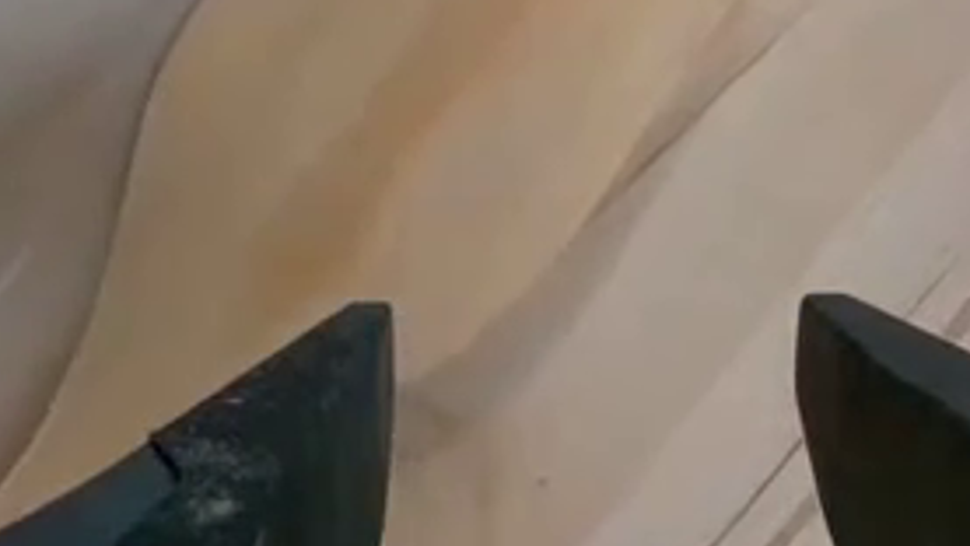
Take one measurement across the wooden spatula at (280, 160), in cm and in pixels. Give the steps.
Physical span ≈ 5.8 cm
Opposite edges: (166, 67), (481, 324)
Span in the image = √((481 - 166)² + (324 - 67)²) = 407 px
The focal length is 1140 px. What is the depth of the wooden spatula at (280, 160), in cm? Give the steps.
Distance from the camera = focal length × physical span / span in the image = 1140 × 5.8 / 407 = 16.2 cm
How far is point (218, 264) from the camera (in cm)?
15.3
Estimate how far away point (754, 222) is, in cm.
18.8
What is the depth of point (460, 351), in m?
0.167
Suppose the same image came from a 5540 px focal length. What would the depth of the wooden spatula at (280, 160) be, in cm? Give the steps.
Distance from the camera = focal length × physical span / span in the image = 5540 × 5.8 / 407 = 78.9 cm
